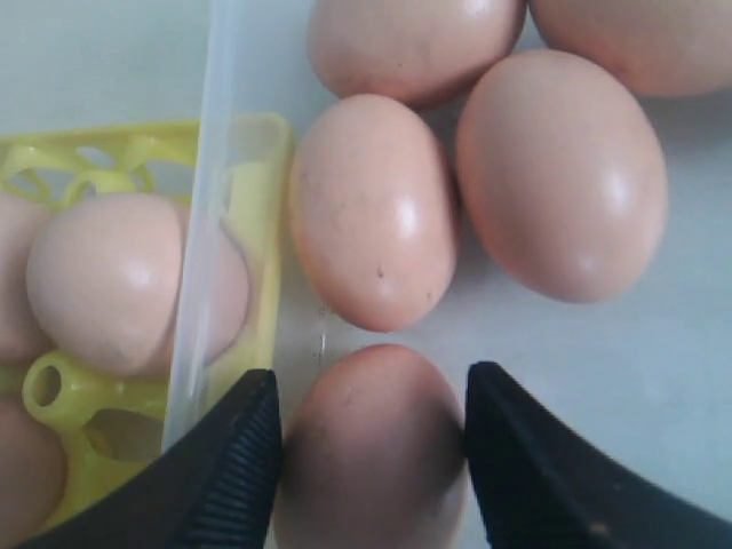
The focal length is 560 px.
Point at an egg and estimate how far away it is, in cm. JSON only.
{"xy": [563, 165], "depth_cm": 11.0}
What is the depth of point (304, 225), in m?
0.13
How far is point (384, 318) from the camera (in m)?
0.13
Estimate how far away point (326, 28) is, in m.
0.14
